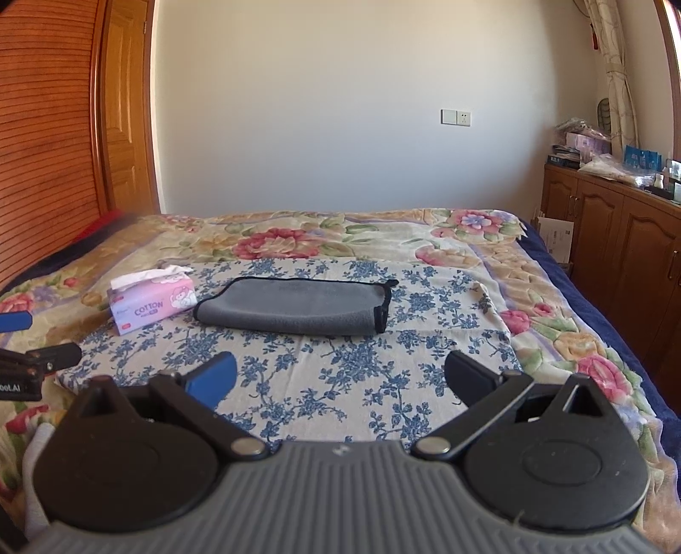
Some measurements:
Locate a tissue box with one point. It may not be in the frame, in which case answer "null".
(151, 305)
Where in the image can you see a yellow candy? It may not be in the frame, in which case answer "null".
null
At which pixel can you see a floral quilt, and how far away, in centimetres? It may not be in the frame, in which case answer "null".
(297, 238), 92 cm
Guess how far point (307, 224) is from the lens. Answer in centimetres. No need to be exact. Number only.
102
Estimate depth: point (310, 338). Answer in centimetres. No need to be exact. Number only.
44
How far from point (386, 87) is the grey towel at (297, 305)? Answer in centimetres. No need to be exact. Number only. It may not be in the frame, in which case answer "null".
152
